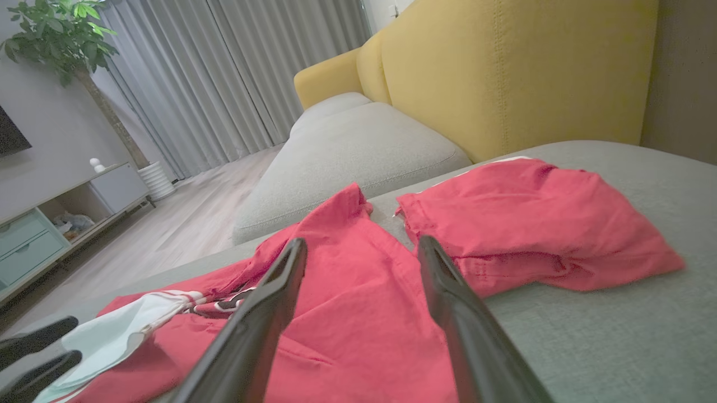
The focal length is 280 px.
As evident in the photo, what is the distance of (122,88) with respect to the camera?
308.6cm

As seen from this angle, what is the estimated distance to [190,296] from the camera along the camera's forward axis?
0.870ft

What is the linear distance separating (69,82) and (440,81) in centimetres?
345.5

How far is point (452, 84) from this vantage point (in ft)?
1.993

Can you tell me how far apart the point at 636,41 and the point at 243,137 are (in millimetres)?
3651

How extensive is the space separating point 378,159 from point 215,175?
2969mm

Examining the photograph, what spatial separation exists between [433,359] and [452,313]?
0.108 meters

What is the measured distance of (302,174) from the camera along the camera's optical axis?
670mm

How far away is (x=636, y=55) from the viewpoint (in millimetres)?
439

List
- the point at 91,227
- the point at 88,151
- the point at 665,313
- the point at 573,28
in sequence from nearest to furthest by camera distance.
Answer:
the point at 665,313 < the point at 573,28 < the point at 91,227 < the point at 88,151

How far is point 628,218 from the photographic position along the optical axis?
176 millimetres

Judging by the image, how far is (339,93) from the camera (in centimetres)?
253.0

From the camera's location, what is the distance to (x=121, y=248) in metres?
1.923

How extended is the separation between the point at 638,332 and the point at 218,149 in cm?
399.2

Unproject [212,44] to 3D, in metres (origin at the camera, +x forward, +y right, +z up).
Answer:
(2.983, -1.622, 1.986)

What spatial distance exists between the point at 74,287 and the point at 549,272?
7.570 ft

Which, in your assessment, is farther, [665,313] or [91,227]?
[91,227]

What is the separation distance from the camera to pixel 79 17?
2.235 meters

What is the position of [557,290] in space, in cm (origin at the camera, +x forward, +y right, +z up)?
(18.3, 13.3, -4.5)

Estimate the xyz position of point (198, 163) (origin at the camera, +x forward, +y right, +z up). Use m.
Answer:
(3.544, -2.074, 0.784)

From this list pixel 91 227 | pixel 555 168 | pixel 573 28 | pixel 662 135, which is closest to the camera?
pixel 555 168

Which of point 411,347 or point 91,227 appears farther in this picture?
point 91,227

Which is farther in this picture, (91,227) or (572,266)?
(91,227)
